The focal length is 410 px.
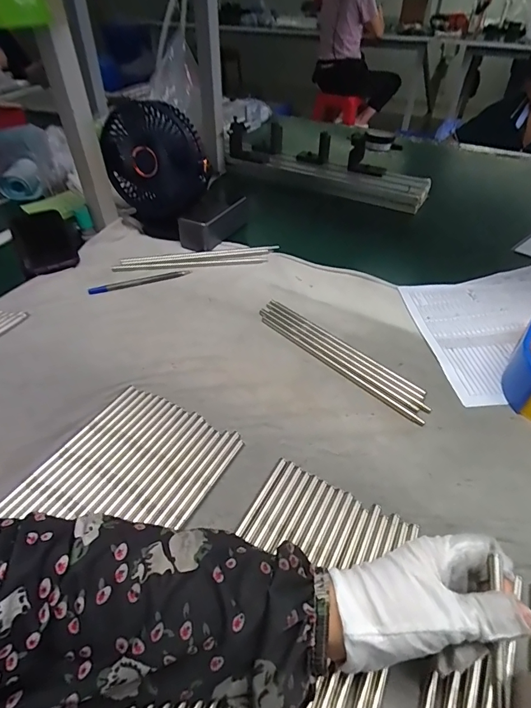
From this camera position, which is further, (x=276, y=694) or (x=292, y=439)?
(x=292, y=439)

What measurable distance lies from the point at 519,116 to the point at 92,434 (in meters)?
2.241

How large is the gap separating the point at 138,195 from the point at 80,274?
0.179m

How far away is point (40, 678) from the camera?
228mm

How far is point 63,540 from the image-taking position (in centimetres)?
23.6

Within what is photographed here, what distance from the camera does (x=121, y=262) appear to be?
0.635m

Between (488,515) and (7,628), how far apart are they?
0.346 meters

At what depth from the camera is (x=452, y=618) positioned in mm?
224

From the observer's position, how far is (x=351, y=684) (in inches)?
10.12

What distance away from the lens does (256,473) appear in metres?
0.371

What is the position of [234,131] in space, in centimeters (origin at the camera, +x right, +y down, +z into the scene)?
(-6.5, -47.7, 88.3)

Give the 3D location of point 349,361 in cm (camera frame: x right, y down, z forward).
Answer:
(9.7, 0.8, 47.6)

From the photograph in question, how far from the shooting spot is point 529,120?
1.809 meters

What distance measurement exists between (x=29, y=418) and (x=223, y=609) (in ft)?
0.971

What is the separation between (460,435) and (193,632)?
0.298 meters

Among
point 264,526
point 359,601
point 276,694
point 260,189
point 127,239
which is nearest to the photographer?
point 276,694

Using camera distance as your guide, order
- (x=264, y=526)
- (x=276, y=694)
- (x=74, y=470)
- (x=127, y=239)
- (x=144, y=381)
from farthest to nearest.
(x=127, y=239), (x=144, y=381), (x=74, y=470), (x=264, y=526), (x=276, y=694)

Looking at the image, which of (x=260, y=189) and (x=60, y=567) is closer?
(x=60, y=567)

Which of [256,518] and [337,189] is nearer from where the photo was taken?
[256,518]

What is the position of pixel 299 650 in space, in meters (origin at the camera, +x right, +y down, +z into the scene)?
(0.018, 0.162, 0.225)

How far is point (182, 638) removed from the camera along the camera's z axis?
0.228m

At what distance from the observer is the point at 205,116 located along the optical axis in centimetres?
85.0

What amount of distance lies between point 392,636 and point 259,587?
7.7 centimetres
